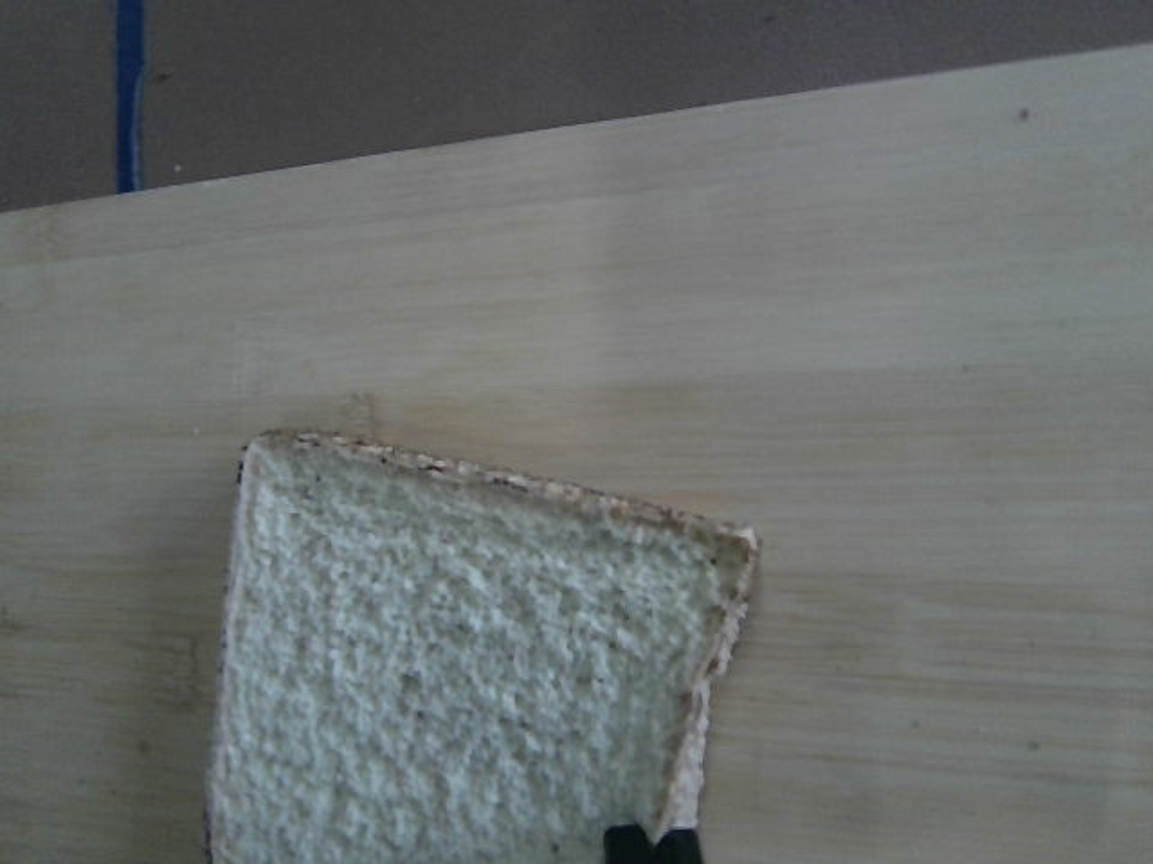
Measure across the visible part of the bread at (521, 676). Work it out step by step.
Actual size: about 9.6 cm
Edge pixels: (224, 643), (706, 698)
Size in the image = sqrt((706 - 224)^2 + (698 - 643)^2) = 485 px
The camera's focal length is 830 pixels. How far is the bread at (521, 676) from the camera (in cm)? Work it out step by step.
Distance = focal length * actual size / size in the image = 830 * 9.6 / 485 = 16.4 cm
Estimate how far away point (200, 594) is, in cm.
20.2
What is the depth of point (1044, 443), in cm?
14.9
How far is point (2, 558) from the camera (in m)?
0.220
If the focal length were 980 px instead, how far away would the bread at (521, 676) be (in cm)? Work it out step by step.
Distance = focal length * actual size / size in the image = 980 * 9.6 / 485 = 19.4 cm
